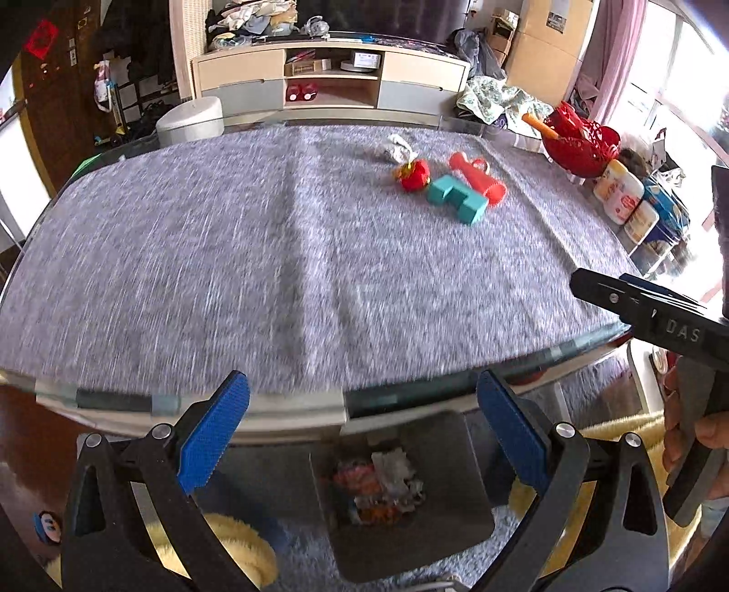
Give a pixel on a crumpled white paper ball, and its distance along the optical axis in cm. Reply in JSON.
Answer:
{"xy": [397, 149], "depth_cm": 31.6}

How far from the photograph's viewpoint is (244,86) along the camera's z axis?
3.455 ft

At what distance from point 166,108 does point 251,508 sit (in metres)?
2.101

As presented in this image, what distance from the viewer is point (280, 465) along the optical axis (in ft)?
1.428

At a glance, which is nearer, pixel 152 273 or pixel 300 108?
pixel 152 273

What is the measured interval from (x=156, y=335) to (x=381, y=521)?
461 mm

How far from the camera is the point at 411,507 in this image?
0.391 meters

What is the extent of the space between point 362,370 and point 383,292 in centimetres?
6.5

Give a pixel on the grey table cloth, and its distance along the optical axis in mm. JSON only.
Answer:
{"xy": [227, 255], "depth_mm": 219}

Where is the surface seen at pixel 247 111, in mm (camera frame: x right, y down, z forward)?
(-636, -973, 1178)

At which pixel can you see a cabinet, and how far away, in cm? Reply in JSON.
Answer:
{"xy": [328, 81], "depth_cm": 129.8}

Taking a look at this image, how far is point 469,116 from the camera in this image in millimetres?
1268

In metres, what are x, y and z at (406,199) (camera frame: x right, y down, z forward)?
(0.044, -0.101, 0.289)

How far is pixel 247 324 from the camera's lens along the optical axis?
0.185 metres

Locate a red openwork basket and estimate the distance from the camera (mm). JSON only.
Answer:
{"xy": [583, 141], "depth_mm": 377}

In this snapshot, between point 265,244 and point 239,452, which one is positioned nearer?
point 265,244

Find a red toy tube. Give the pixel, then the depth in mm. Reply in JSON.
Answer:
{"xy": [479, 175], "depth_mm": 303}

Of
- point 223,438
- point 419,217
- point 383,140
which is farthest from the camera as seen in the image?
point 383,140

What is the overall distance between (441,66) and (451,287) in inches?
59.98

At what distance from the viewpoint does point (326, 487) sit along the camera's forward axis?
404 millimetres

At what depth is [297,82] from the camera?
3.928ft

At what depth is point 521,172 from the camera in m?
0.389

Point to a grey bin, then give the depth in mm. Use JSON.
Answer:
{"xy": [464, 460], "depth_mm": 281}
